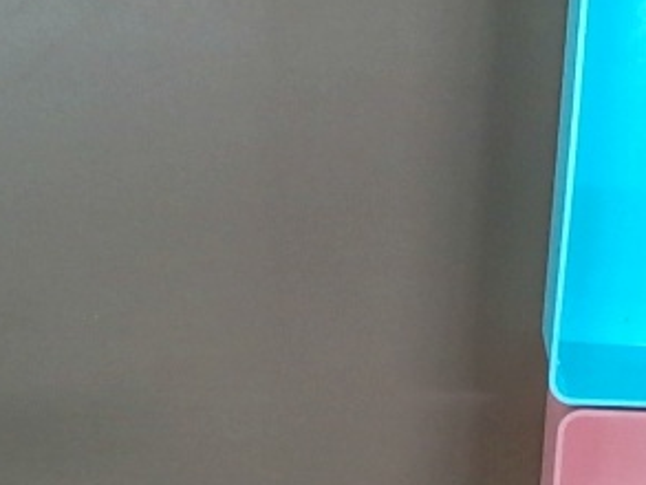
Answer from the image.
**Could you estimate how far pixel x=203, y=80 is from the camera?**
0.586 m.

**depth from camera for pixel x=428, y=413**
0.602 m.

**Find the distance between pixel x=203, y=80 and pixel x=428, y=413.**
0.277 m.

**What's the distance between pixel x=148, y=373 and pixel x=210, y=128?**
0.179 m.

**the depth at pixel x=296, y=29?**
0.573 m.

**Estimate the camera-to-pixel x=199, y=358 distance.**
0.615 m.

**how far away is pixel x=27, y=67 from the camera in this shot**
0.598 m.

